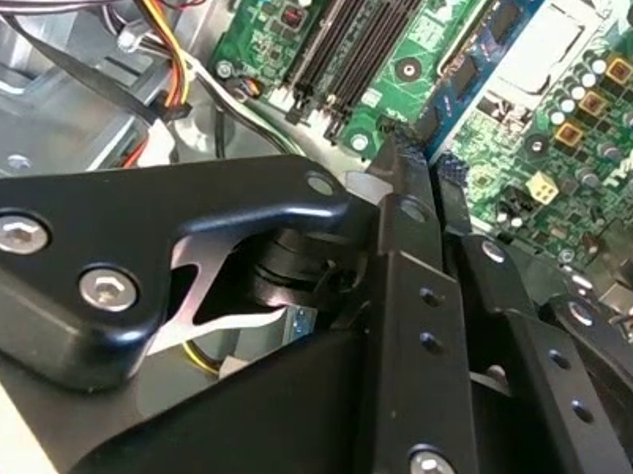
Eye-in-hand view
[INFO] pixel (120, 114) observed depth: 0.23 meters
[INFO] measured depth of pixel (337, 372): 0.08 meters
[INFO] pixel (207, 59) vs pixel (84, 443) nearer: pixel (84, 443)
[INFO] viewer distance to pixel (384, 395): 0.07 meters
[INFO] pixel (374, 425) distance from viewpoint: 0.07 meters
[INFO] line length pixel (258, 345) to pixel (207, 59): 0.14 meters
[INFO] pixel (258, 345) camera range: 0.32 meters
